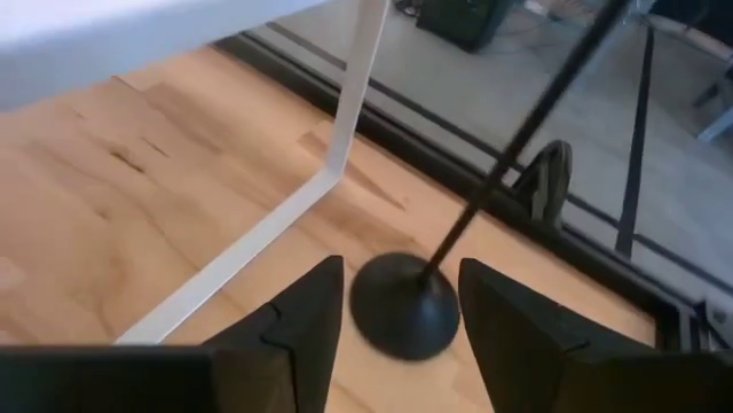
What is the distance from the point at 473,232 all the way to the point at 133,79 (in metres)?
0.292

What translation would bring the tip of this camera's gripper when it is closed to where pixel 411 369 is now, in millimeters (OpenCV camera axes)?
(14, 70, 93)

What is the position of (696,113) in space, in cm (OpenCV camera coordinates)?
(237.0, -68.0, 265.8)

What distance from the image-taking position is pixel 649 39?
11.461 ft

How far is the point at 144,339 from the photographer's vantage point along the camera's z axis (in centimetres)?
18.1

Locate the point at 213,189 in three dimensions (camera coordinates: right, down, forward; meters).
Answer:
(-0.102, -0.012, 0.246)

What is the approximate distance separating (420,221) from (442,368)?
4.08 inches

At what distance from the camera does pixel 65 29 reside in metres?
0.073

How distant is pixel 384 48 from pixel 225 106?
2.072 m

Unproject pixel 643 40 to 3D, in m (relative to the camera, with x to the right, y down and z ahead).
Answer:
(2.555, -1.543, 3.421)

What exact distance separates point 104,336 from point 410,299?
0.517ft

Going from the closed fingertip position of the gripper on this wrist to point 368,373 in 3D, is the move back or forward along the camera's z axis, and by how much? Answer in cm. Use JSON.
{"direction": "forward", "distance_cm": 8.7}

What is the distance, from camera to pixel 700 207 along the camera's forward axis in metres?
1.899

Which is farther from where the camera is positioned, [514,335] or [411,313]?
[411,313]

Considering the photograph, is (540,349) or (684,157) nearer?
(540,349)

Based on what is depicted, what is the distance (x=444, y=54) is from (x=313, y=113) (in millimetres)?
2234

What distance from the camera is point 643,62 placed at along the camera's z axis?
10.062 feet

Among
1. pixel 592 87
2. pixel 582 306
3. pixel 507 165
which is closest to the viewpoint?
pixel 507 165

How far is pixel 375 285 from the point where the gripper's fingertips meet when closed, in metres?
0.119

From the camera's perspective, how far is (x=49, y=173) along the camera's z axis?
8.82 inches

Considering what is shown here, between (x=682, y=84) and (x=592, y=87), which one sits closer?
(x=592, y=87)

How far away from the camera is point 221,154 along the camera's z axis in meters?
0.268

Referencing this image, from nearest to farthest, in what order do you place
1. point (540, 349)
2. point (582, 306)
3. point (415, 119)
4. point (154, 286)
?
point (540, 349)
point (154, 286)
point (582, 306)
point (415, 119)

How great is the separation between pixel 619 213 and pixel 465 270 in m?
1.960

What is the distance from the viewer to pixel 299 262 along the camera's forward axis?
0.748 feet

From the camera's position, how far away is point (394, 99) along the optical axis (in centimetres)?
187.5

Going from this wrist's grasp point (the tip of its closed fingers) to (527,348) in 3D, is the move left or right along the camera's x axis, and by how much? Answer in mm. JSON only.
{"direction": "right", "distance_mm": 19}
